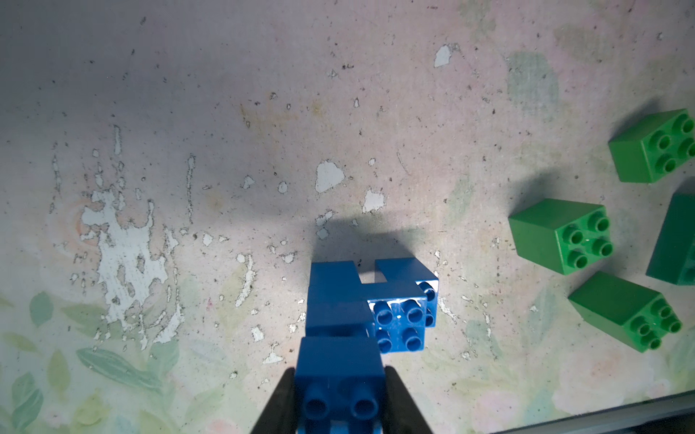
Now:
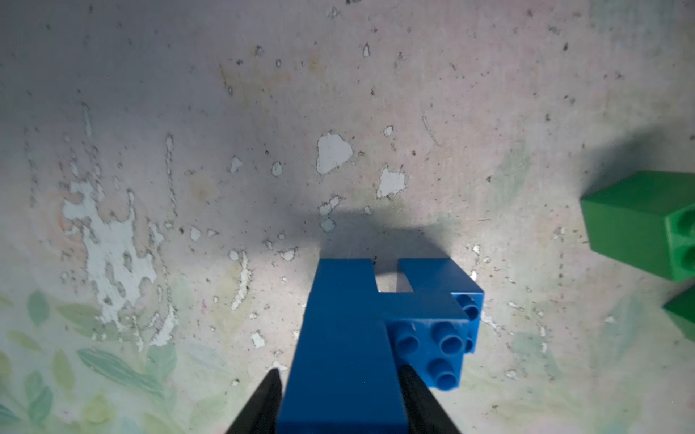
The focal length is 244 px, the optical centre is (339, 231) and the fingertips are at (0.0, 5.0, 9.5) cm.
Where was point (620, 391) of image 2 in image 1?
[544, 365]
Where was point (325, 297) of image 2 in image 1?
[322, 287]
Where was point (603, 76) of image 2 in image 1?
[519, 133]
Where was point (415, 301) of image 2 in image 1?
[388, 287]
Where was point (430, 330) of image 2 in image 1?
[401, 306]
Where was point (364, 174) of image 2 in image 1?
[352, 193]
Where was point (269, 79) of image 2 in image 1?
[280, 117]
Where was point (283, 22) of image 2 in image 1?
[294, 77]
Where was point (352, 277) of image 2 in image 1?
[342, 273]
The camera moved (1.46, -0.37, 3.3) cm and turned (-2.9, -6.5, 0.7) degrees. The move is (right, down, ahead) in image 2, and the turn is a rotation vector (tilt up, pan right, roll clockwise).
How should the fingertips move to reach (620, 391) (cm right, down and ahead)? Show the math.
In image 1: (544, 365)
Lens distortion: small
Corrected for the turn = (544, 365) rotated by (2.9, 6.5, -0.7) degrees = (591, 360)
Disparity in y = 360 - 391 = -31 px
Pixels from centre = 360 - 231 = 129 px
Depth = (focal length * move down - pixels from centre * move ahead) / disparity = (244 * (-0.37) - 129 * 3.3) / (-31) = (-90.28 - 425.7) / (-31) = -515.98 / (-31) = 16.6 cm
Right of the camera ~ 19.3 cm
Down from the camera ~ 10.1 cm
Offset = (right, down, depth) - fingertips = (19.3, 10.1, 16.6) - (0.0, 5.0, 9.5) = (19.3, 5.1, 7.1) cm
Between the fingers? no
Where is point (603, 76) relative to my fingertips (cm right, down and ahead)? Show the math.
In image 1: (519, 133)
Lens distortion: small
Corrected for the turn = (519, 133) rotated by (2.9, 6.5, -0.7) degrees = (570, 105)
Disparity in x = 570 - 603 = -33 px
Pixels from centre = 570 - 339 = 231 px
Depth = (focal length * move right - pixels from centre * move ahead) / disparity = (244 * 1.46 - 231 * 3.3) / (-33) = (356.24 - 762.3) / (-33) = -406.06 / (-33) = 12.3 cm
Right of the camera ~ 13.3 cm
Down from the camera ~ -7.4 cm
Offset = (right, down, depth) - fingertips = (13.3, -7.4, 12.3) - (0.0, 5.0, 9.5) = (13.3, -12.4, 2.8) cm
Between the fingers? no
